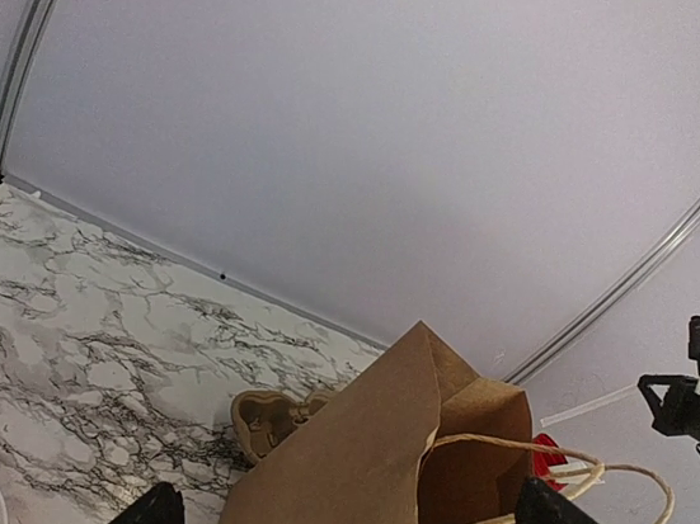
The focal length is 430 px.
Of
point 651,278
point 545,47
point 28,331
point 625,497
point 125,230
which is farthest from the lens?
point 651,278

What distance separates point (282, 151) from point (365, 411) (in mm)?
435

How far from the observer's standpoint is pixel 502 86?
0.582 meters

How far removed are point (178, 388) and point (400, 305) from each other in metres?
0.465

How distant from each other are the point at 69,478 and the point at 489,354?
2.911ft

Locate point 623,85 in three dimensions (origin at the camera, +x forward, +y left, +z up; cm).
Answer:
(59.5, -46.8, 30.9)

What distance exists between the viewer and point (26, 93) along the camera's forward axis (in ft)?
1.523

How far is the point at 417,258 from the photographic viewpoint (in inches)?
29.76

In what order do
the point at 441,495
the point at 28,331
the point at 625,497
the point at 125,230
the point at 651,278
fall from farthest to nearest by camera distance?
the point at 651,278, the point at 625,497, the point at 125,230, the point at 28,331, the point at 441,495

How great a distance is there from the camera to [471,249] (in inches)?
29.96

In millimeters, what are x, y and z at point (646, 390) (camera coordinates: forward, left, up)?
(442, -380, -158)

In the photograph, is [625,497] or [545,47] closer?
[545,47]

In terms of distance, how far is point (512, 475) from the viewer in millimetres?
252

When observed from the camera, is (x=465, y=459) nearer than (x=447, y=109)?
Yes

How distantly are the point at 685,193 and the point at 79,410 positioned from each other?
1.150 m

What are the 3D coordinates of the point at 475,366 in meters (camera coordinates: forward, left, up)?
(0.980, -0.303, -0.248)

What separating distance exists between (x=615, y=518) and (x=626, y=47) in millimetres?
887

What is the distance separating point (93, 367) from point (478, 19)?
663 mm

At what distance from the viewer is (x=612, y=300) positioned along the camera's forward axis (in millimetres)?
888

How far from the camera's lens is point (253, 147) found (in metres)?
0.589

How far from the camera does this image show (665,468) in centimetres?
62.1

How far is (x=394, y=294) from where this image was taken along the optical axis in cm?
79.9

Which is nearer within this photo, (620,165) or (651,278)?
(620,165)
